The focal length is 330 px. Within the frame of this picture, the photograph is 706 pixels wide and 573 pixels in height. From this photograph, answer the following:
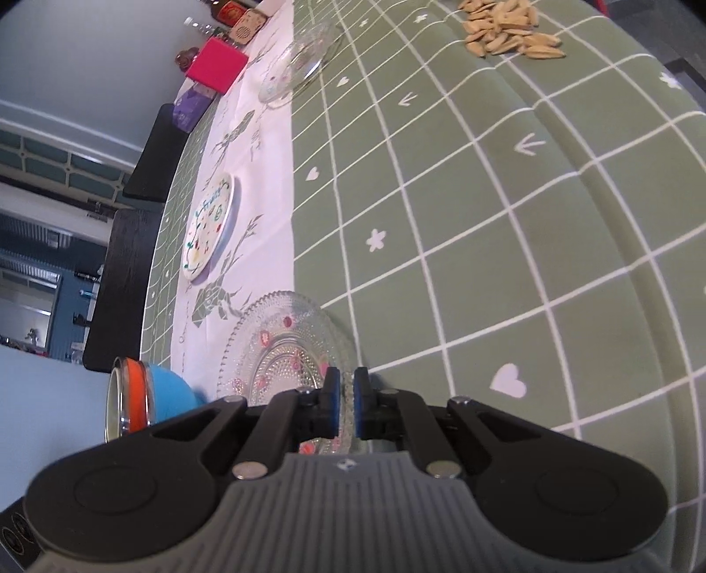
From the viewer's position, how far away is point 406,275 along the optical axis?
16.5 centimetres

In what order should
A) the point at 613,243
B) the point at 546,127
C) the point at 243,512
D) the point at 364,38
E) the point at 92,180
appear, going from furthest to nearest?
the point at 92,180 > the point at 364,38 > the point at 546,127 > the point at 613,243 > the point at 243,512

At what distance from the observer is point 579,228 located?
0.349 ft

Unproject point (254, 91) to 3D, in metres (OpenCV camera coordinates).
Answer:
(-0.155, -0.345, 0.458)

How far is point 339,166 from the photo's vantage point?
23.0 cm

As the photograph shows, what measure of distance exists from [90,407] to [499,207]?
6.594 feet

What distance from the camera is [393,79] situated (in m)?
0.211

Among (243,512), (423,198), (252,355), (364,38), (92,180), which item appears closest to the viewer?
(243,512)

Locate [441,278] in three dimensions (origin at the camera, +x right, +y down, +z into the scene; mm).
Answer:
(44, -9, 150)

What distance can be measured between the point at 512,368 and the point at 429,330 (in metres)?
0.044

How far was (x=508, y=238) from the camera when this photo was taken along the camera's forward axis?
0.129 meters

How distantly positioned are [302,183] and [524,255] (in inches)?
7.60

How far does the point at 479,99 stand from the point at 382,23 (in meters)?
0.192

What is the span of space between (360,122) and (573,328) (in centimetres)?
20.3

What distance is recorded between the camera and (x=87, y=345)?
1.726 ft

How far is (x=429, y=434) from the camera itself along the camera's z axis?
7.1cm

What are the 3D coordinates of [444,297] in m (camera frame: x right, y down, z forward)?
(0.044, 0.000, 0.147)

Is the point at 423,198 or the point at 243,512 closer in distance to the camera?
the point at 243,512

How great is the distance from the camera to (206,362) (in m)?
0.315

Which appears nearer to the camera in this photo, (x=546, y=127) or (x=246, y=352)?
(x=546, y=127)

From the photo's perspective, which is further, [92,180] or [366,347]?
[92,180]

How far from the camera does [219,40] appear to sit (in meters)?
0.549
